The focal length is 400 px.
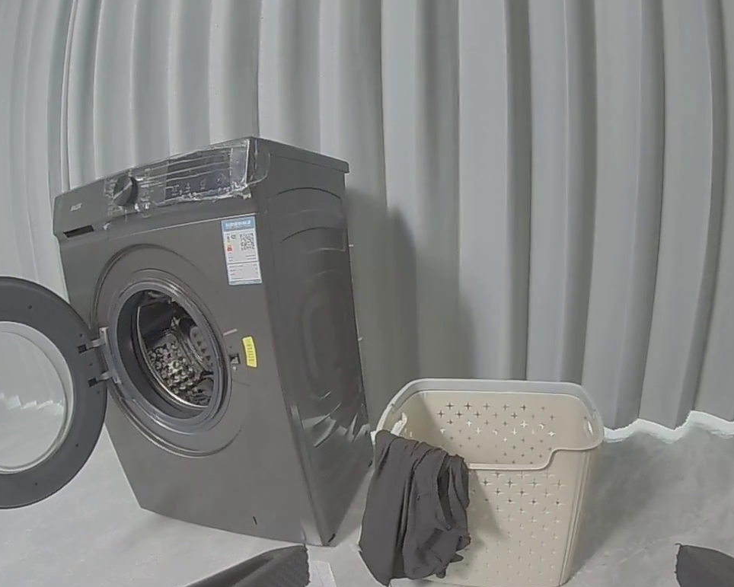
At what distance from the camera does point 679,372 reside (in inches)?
37.09

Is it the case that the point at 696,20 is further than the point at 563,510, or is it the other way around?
the point at 696,20

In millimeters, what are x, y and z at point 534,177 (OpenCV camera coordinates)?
(450, -339, 1030)

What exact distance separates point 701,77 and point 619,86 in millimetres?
250

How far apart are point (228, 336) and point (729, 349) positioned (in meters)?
1.388

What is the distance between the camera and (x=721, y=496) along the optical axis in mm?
647

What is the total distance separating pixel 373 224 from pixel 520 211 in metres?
0.426

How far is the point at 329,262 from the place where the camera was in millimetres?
928

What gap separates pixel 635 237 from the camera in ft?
3.068

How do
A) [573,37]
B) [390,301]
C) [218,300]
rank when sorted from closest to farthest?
[218,300] → [573,37] → [390,301]

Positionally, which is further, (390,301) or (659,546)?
(390,301)

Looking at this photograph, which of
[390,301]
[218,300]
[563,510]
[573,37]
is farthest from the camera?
[390,301]

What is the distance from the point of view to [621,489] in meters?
0.790

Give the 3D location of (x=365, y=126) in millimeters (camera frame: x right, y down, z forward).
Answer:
(-21, -483, 1140)

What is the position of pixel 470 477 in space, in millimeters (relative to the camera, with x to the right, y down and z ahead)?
(154, 290, 567)

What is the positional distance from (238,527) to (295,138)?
3.472ft

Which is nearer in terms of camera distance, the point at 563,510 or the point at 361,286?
the point at 563,510

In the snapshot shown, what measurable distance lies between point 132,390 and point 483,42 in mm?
1238

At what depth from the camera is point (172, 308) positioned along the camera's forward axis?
114.5 cm

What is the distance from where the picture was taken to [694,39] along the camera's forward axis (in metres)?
0.767

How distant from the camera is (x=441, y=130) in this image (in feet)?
3.577

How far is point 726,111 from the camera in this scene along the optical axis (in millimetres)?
792

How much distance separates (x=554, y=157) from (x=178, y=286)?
0.953 m
